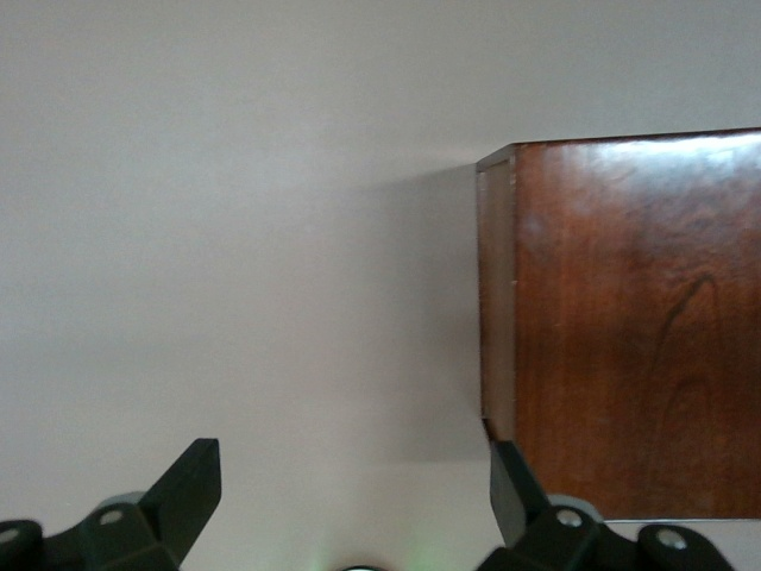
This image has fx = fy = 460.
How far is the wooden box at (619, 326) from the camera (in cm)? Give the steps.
Actual size: about 33.6 cm
Opposite edges: (619, 138), (619, 516)
Size in the image = 516 - 138 = 378 px
Depth = focal length * actual size / size in the image = 460 * 33.6 / 378 = 40.9 cm
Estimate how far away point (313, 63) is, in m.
0.560
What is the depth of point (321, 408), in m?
0.646
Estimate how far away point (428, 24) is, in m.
0.544
